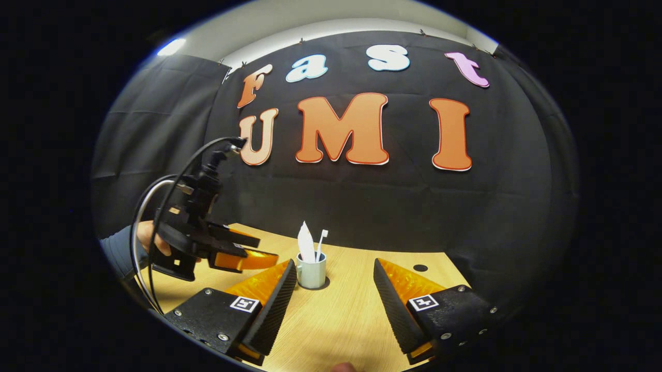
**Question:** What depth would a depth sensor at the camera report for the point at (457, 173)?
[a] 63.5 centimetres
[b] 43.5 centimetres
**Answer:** [b] 43.5 centimetres

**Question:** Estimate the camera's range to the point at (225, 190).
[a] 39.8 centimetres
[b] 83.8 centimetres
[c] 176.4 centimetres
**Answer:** [b] 83.8 centimetres

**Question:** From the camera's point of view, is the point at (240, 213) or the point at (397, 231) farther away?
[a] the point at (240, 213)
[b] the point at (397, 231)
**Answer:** [a] the point at (240, 213)

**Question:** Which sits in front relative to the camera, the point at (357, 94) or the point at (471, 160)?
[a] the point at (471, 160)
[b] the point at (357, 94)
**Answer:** [a] the point at (471, 160)

